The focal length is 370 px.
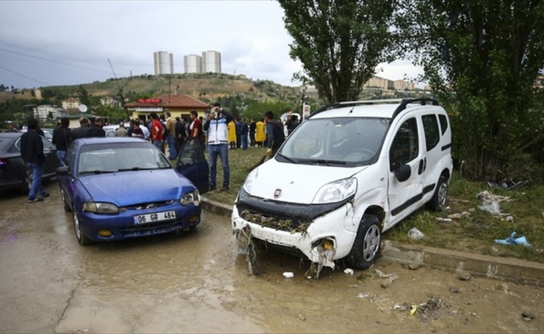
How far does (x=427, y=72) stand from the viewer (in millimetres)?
8891

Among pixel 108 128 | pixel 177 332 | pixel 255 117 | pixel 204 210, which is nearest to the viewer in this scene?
pixel 177 332

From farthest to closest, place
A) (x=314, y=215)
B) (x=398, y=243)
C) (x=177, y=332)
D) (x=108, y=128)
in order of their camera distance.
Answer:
1. (x=108, y=128)
2. (x=398, y=243)
3. (x=314, y=215)
4. (x=177, y=332)

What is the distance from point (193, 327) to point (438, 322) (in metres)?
2.14

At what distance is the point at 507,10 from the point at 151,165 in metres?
7.67

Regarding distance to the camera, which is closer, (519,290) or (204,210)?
(519,290)

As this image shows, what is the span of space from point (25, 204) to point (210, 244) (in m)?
5.22

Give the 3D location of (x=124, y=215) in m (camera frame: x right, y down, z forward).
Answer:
(-1.92, 0.63, 4.77)

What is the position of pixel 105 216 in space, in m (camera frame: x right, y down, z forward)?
(-2.17, 0.65, 4.76)

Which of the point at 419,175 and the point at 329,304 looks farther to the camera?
the point at 419,175

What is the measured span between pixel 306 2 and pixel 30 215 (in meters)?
7.86

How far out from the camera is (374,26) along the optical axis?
8.77m

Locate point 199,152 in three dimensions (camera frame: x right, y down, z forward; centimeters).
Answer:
(-140, -28, 709)

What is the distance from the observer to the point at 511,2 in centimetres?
743

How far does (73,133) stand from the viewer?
34.1 ft

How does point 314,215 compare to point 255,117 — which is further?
point 255,117

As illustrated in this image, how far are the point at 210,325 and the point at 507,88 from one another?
7.86m

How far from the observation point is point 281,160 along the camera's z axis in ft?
16.1

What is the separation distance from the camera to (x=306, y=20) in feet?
30.6

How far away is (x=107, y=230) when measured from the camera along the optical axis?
4789 millimetres

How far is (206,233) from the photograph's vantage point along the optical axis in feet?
18.9

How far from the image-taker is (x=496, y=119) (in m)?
7.89

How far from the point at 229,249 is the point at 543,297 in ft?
11.8
